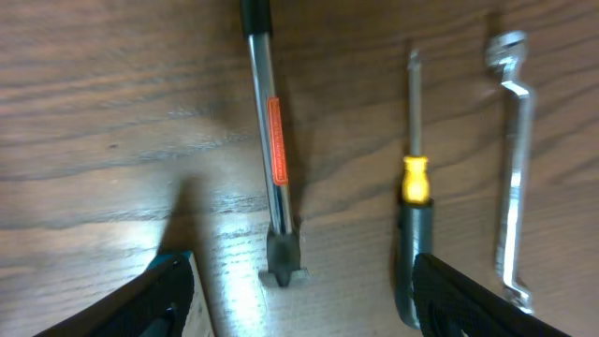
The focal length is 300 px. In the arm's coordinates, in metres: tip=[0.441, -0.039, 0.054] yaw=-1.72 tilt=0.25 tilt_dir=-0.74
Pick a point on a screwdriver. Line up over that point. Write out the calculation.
Screwdriver: at (415, 244)
Where the gripper would land: (284, 227)
Error right in the picture: about 0.067 m
Error up in the picture: about -0.018 m
Picture right, in the arm's axes = (cos(yaw), sin(yaw)) = (cos(-1.72), sin(-1.72)) = (-0.149, -0.989)
Picture up, in the arm's axes = (-sin(yaw), cos(yaw)) = (0.989, -0.149)
Move = error right * picture right + error up * picture up = 0.067 * (-0.149, -0.989) + (-0.018) * (0.989, -0.149) = (-0.028, -0.064) m
Goal = tip + move = (0.441, -0.039) + (-0.028, -0.064) = (0.413, -0.103) m
Distance to move = sqrt((-0.028)^2 + (-0.064)^2) = 0.070 m
Lined up already (within 0.02 m)? 0.070 >= 0.02, so no
